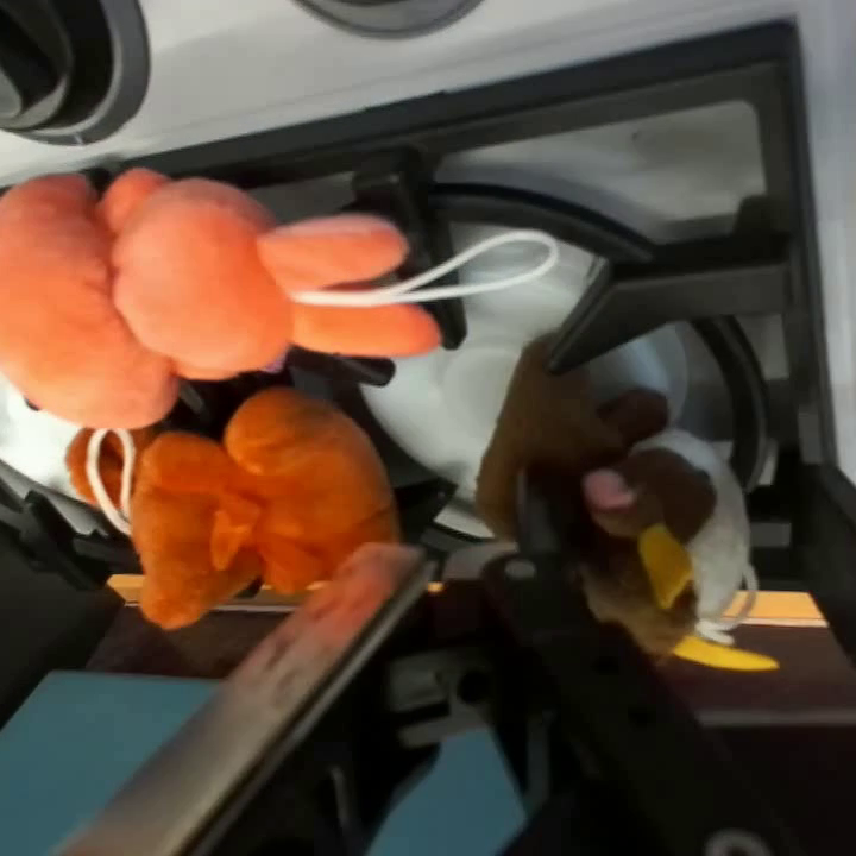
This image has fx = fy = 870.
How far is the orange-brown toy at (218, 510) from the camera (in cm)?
18.9
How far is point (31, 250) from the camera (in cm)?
15.2
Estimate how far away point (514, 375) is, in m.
0.180
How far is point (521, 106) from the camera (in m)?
0.146
